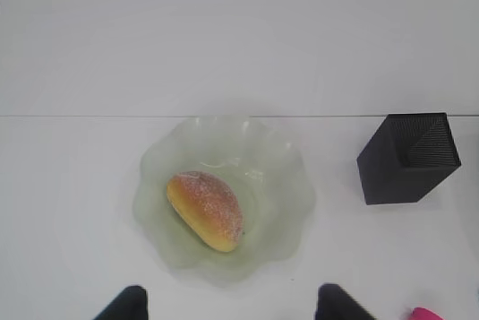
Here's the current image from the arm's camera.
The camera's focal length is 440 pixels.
How wide is the bread near (202, 199) from the gripper's point of view?
a. 1.9cm b. 6.7cm c. 2.9cm d. 4.4cm
=> b
distance from camera to the plate near (238, 150)?
a. 40.7cm b. 58.9cm c. 19.4cm d. 28.1cm
=> b
I'd like to know the distance between the bread near (202, 199) and the plate near (238, 150).
a. 11.2cm b. 21.5cm
=> a
Determine the length of the bread near (202, 199).
a. 11.0cm b. 19.9cm c. 36.1cm
=> a
